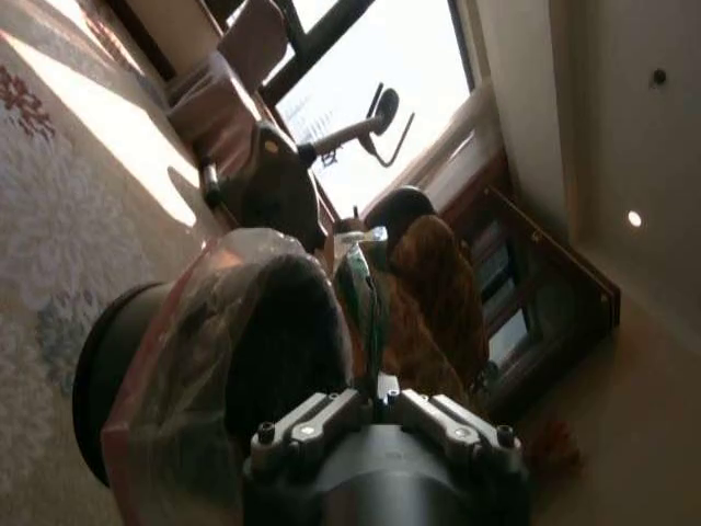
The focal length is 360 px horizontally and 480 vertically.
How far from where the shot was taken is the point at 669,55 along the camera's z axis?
202.4 cm

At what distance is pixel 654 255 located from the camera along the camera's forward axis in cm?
284.5

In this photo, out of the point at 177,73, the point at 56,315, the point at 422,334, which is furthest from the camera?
the point at 177,73

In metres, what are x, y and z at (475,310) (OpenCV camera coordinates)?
(0.598, 0.159, 1.761)

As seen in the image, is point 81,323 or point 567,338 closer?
point 81,323

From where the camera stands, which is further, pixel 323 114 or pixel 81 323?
pixel 323 114

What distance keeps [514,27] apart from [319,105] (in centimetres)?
167.8

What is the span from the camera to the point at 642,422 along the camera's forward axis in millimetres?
2612

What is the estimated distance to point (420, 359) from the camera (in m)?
1.07

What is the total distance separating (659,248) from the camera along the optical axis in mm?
2764

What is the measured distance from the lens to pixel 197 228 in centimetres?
173.0

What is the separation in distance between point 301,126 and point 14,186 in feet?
8.41

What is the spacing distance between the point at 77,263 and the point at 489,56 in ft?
11.32

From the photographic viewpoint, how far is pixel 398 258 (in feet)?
4.88

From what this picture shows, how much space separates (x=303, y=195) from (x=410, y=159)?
5.655 ft

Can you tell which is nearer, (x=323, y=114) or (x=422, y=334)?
(x=422, y=334)

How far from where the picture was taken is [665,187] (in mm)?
2464

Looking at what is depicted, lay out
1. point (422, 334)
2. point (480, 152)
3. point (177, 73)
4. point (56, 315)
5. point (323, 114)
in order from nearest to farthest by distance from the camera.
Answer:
point (56, 315), point (422, 334), point (177, 73), point (323, 114), point (480, 152)

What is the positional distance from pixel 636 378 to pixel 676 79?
1672 millimetres

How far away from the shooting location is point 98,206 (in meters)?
1.11

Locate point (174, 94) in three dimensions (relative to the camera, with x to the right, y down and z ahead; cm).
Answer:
(-118.3, -85.0, 232.5)

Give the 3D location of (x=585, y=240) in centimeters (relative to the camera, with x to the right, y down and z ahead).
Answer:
(233.8, -20.7, 359.4)

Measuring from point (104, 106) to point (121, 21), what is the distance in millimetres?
1168
